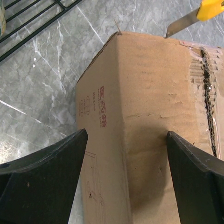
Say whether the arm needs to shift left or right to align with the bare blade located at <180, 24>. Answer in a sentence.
To center on the bare blade located at <180, 24>, the arm must translate right.
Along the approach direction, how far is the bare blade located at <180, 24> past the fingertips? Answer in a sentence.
For the fingertips to be even with the bare blade located at <180, 24>, the arm must advance 71 millimeters.
